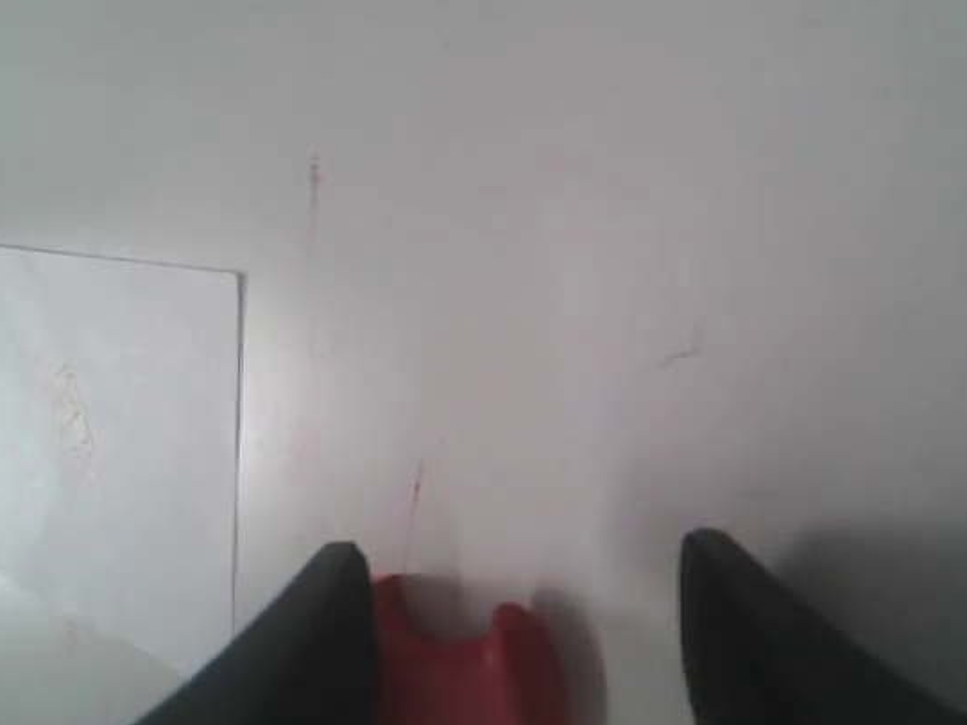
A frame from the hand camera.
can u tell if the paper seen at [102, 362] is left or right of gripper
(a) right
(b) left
b
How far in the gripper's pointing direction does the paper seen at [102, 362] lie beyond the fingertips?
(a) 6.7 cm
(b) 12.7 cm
b
